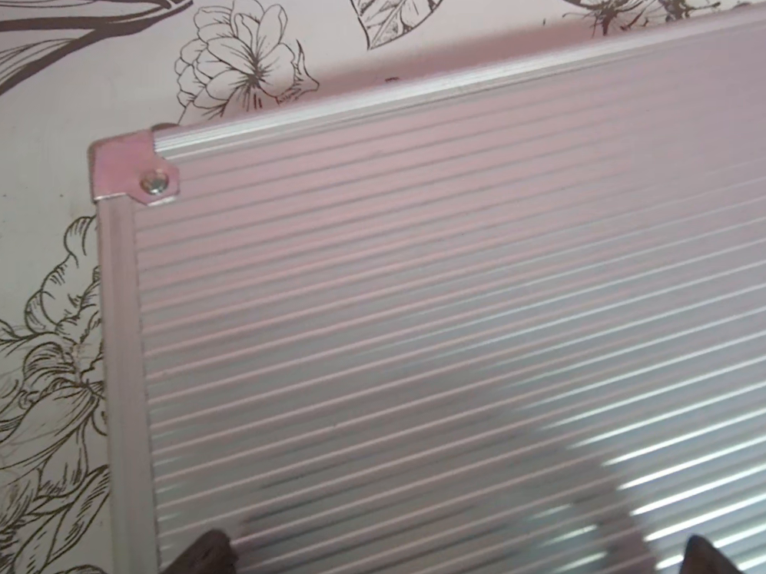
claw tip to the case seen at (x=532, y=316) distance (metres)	0.052
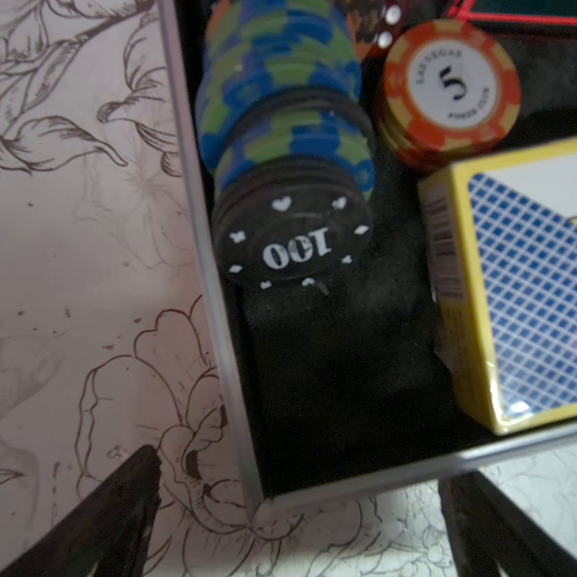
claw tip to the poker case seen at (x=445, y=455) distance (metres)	0.040
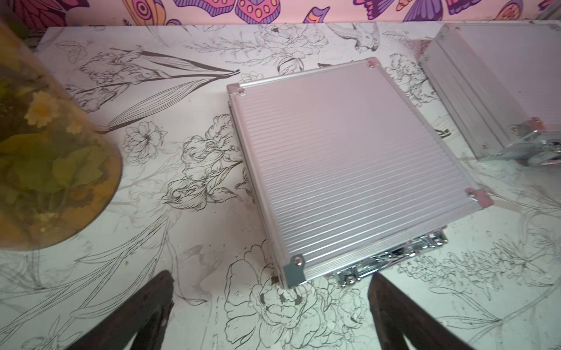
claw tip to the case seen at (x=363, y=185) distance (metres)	0.129
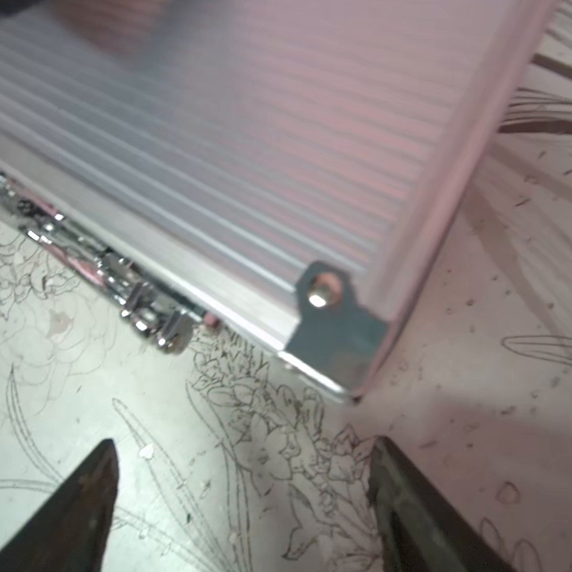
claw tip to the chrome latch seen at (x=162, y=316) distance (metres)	0.054
